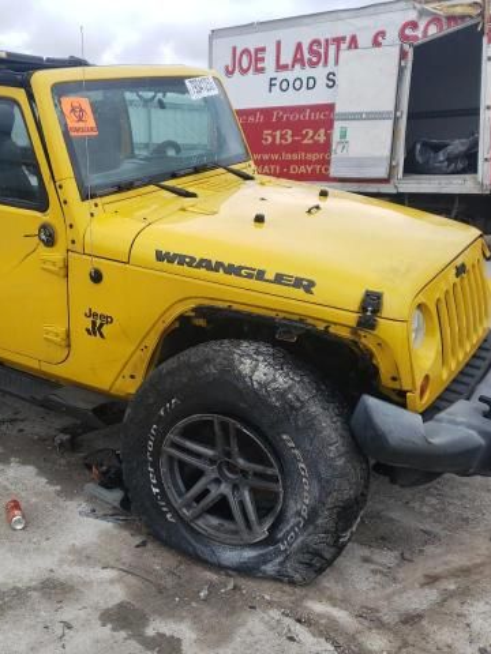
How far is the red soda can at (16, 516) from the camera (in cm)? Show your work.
Edges: (10, 499), (19, 530)
Real span ~ 15.5 cm
Span in pixels = sqrt((19 - 10)**2 + (530 - 499)**2) = 32 px
Focal length ~ 720 px
Depth = focal length * real span / span in pixels = 720 * 15.5 / 32 = 348.8 cm
